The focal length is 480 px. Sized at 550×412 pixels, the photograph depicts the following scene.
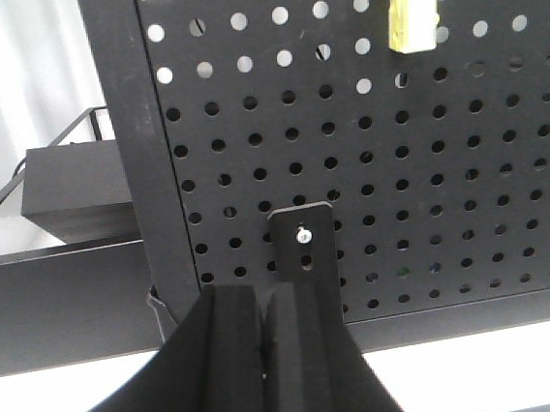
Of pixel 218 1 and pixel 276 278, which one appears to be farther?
pixel 276 278

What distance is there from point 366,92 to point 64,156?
18.8 centimetres

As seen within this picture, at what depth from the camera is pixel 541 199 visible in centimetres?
23.2

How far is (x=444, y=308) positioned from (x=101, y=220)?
0.632ft

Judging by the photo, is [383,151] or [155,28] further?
[383,151]

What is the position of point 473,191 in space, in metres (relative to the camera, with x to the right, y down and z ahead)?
(0.093, -0.007, 0.226)

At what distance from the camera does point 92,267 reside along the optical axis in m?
0.26

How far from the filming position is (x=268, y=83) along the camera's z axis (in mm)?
195

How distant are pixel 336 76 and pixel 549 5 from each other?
0.299 ft

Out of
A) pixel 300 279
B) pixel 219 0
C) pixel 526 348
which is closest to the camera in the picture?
pixel 219 0

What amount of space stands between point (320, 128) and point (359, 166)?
0.086 feet

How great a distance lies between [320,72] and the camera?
0.641 ft

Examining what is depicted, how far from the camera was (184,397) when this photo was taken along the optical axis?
0.07 metres

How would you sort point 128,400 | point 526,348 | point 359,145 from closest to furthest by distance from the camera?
1. point 128,400
2. point 359,145
3. point 526,348

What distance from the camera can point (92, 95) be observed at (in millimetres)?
913

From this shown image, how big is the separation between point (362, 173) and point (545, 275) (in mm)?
116

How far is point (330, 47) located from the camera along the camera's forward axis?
192mm

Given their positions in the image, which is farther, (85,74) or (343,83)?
(85,74)

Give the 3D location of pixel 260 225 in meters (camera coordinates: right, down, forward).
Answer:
(-0.006, 0.009, 0.221)

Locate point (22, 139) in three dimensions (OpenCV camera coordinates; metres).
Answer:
(-0.488, -0.129, 0.918)

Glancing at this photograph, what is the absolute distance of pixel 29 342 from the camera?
0.890ft

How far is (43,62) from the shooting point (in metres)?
0.87

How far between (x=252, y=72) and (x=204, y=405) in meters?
0.15
